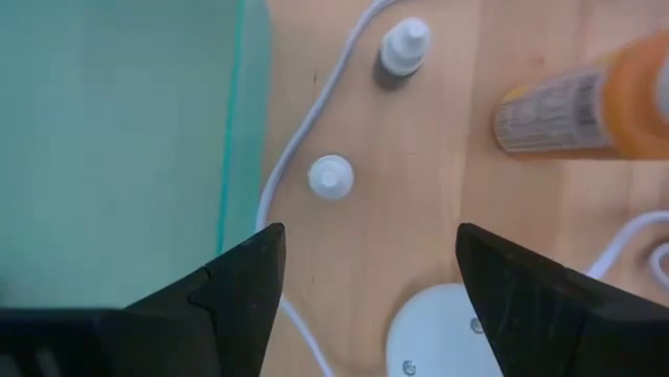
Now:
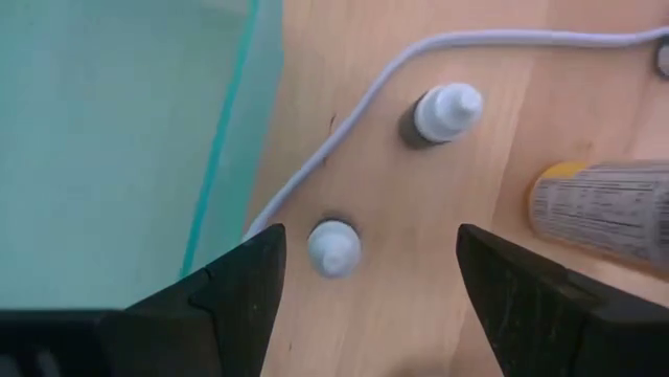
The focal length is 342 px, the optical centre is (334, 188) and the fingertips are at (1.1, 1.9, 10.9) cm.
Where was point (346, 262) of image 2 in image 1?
[343, 185]
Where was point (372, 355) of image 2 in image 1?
[381, 280]
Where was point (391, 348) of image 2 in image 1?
[398, 271]
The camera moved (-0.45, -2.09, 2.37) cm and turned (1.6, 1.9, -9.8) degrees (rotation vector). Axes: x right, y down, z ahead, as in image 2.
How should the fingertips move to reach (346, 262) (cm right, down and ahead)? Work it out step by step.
Same point in image 1: (343, 185)
Lens distortion: small
Without the rotation = (343, 185) rotated by (-1.6, -1.9, 9.8) degrees = (331, 195)
Parallax in y = 195 − 262 = -67 px
Pixels from centre = 195 − 188 = 7 px
Depth = (focal length × move down − pixels from centre × move ahead) ÷ parallax = (342 × (-2.09) − 7 × 2.37) ÷ (-67) = (-714.78 − 16.59) ÷ (-67) = -731.37 ÷ (-67) = 10.9 cm
Right of the camera = (x − centre x) × depth ÷ focal length = (346 − 334) × 10.9 ÷ 342 = 0.4 cm
Down from the camera = (y − centre y) × depth ÷ focal length = (262 − 188) × 10.9 ÷ 342 = 2.4 cm
From the fingertips = (right, down, depth) − fingertips = (0.4, 2.4, 10.9) − (1.1, 1.9, 10.9) = (-0.7, 0.5, 0.0) cm
Between the fingers? yes
